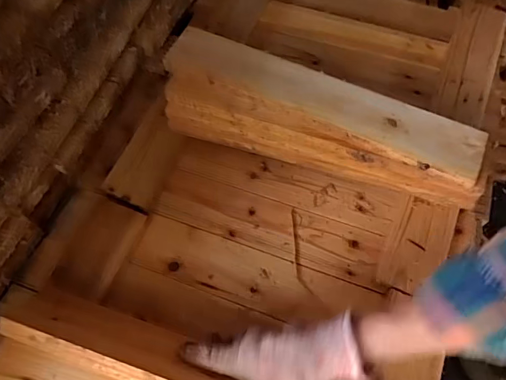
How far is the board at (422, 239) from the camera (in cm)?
51.3
